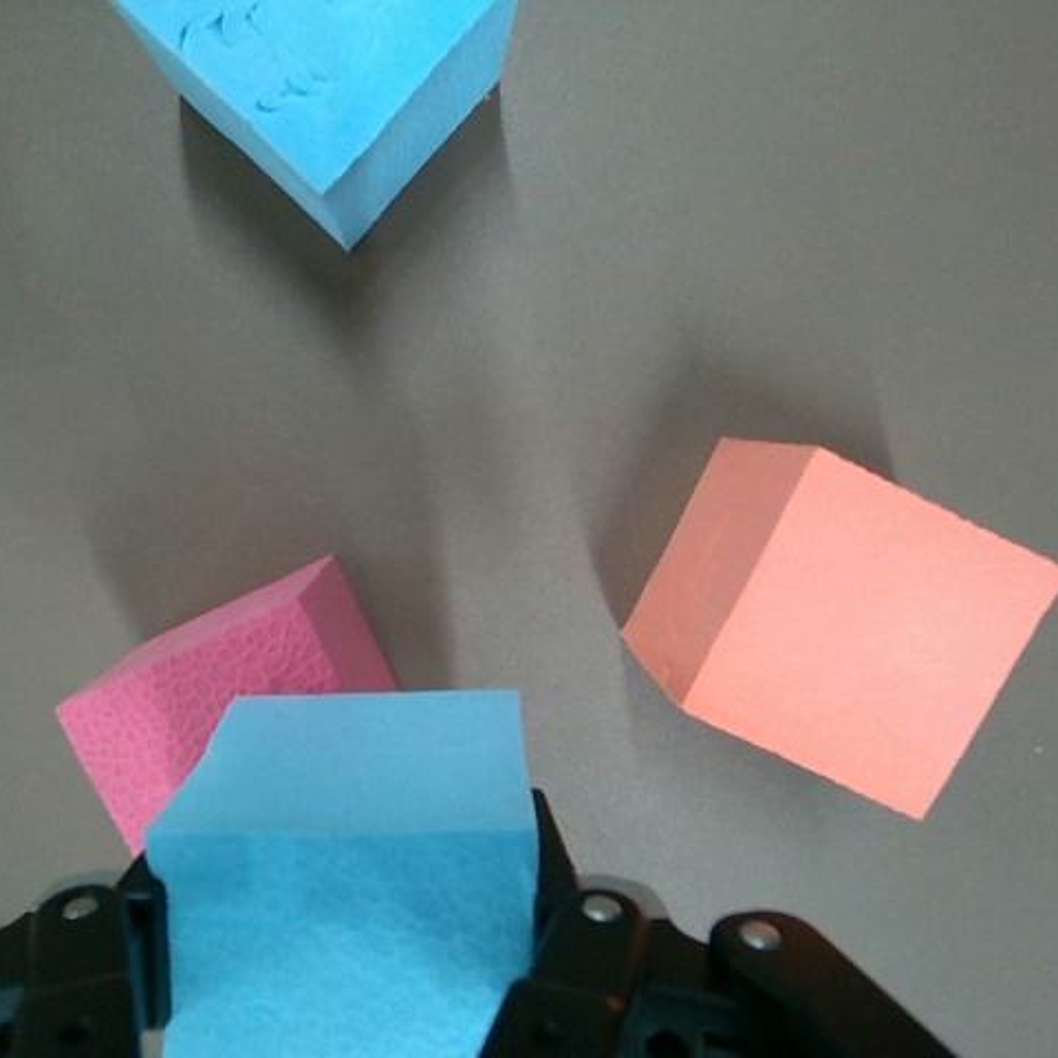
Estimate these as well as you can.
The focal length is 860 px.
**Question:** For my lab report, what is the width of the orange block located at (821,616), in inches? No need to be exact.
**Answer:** Approx. 3 in.

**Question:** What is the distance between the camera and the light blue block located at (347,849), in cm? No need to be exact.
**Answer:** Approx. 12 cm.

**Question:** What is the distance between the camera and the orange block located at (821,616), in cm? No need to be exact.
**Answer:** Approx. 18 cm.

